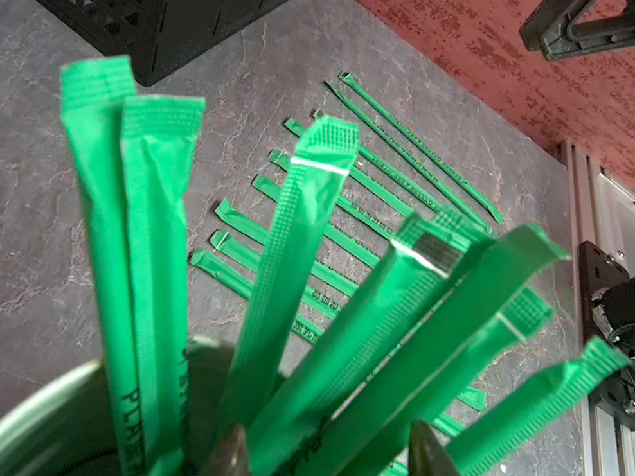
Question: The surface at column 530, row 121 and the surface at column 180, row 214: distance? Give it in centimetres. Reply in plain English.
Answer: 71.8 cm or so.

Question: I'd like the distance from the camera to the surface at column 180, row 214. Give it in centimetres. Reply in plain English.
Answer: I'd say 8.7 cm.

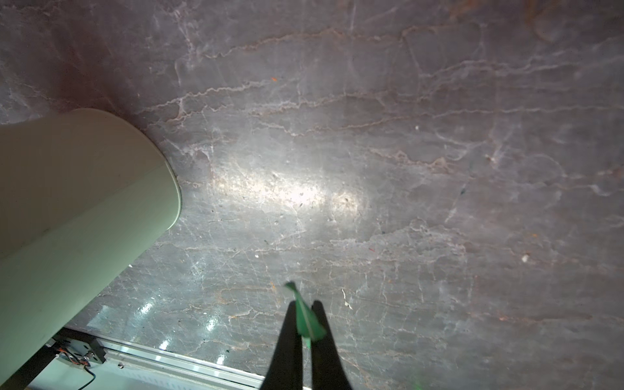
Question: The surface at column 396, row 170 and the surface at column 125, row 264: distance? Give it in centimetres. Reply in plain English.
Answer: 19.4 cm or so.

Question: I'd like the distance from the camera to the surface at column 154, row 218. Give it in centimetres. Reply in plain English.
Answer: I'd say 16.1 cm.

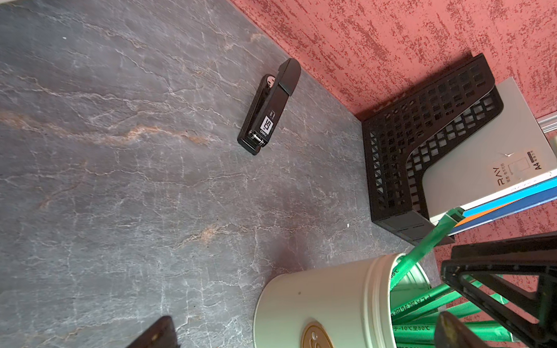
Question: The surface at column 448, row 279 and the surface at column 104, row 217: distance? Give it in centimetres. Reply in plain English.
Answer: 27.2 cm or so.

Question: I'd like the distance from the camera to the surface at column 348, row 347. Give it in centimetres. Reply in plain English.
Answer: I'd say 19.4 cm.

